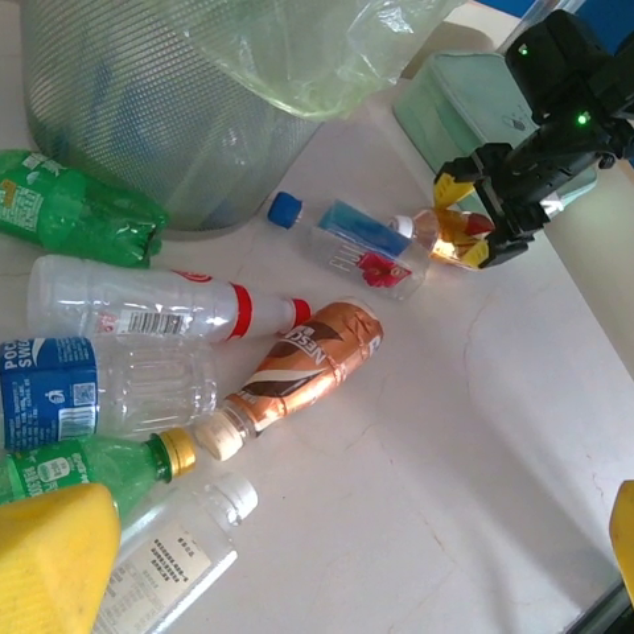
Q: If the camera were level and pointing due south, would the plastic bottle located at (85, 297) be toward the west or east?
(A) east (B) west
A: A
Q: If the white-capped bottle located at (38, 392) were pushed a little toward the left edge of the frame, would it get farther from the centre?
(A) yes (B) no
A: A
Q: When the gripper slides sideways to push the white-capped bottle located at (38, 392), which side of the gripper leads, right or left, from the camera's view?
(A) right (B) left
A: B
